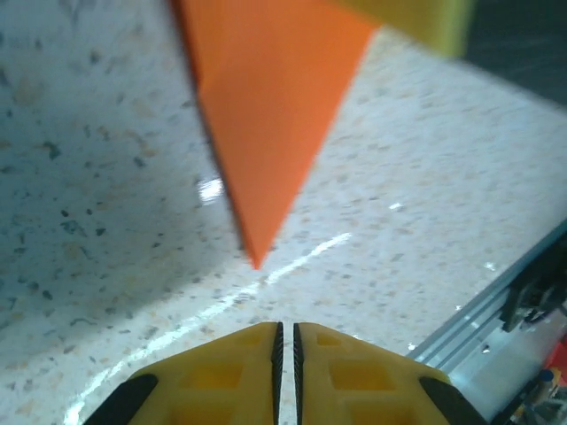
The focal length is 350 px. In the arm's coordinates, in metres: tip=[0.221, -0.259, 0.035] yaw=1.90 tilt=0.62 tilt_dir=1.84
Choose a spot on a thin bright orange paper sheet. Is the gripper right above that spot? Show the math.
Thin bright orange paper sheet: pixel (275, 62)
Spot straight below the gripper: (237, 281)
Offset right in the image ≈ 0.015 m
Offset up in the image ≈ 0.066 m
Image right, in the arm's axes = (cos(yaw), sin(yaw)) = (cos(1.90), sin(1.90)) = (-0.323, 0.946)
Image up, in the arm's axes = (-sin(yaw), cos(yaw)) = (-0.946, -0.323)
Move = offset right × image right + offset up × image up = 0.015 × (-0.323, 0.946) + 0.066 × (-0.946, -0.323) = (-0.067, -0.007) m
Target = tip + move = (0.221, -0.259) + (-0.067, -0.007) = (0.154, -0.266) m
Length of the move = √((-0.067)² + (-0.007)²) = 0.067 m
Lined up (within 0.02 m)? 0.067 ≥ 0.02, so no
